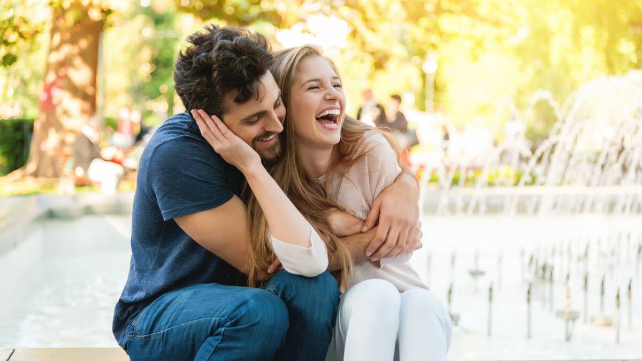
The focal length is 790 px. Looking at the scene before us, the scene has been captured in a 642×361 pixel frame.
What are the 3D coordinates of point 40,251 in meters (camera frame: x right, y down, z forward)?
(-2.85, 0.72, 8.07)

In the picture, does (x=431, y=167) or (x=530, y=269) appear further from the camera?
(x=431, y=167)

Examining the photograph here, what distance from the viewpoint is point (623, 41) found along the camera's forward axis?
50.8 ft

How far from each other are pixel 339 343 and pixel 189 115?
34.1 inches

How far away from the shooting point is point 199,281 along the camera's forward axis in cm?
251

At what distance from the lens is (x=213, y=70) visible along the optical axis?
92.8 inches

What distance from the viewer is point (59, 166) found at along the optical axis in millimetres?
11969

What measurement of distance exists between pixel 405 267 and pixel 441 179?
9738mm

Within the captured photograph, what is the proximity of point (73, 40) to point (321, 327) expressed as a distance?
11.0m

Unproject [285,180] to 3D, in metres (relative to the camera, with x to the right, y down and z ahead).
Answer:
(-0.12, 0.00, 2.68)

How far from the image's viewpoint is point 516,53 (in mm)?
19031

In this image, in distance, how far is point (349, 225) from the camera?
2.62 meters

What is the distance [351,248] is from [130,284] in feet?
2.34

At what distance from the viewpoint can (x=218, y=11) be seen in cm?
1192

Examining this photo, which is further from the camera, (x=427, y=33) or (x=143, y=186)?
(x=427, y=33)

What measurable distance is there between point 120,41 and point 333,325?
112ft

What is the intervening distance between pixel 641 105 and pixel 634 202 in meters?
1.52

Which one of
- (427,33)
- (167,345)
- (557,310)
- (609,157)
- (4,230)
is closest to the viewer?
(167,345)

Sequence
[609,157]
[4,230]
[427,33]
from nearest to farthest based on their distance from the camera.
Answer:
1. [4,230]
2. [609,157]
3. [427,33]

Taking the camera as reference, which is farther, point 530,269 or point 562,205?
point 562,205

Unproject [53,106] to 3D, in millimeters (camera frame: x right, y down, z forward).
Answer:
(-4137, -1141, 12281)

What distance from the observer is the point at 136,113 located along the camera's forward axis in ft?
57.7

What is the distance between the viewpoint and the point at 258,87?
95.0 inches
